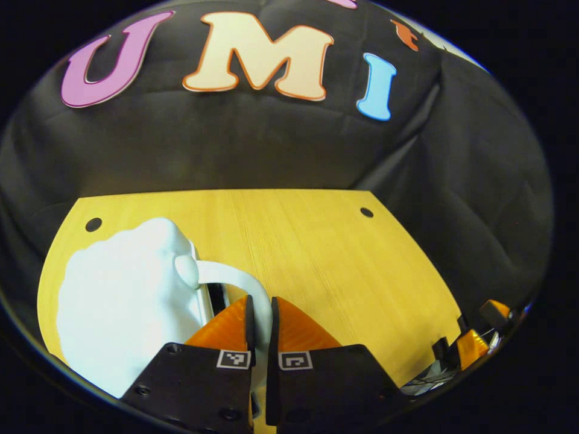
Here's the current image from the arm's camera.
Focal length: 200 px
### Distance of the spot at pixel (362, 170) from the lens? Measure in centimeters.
65 cm

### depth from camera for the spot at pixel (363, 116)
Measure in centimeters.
48 cm

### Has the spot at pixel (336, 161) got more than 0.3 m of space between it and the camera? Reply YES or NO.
YES

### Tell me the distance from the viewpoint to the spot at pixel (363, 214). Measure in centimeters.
61 cm

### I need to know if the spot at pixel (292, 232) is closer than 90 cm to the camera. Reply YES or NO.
YES

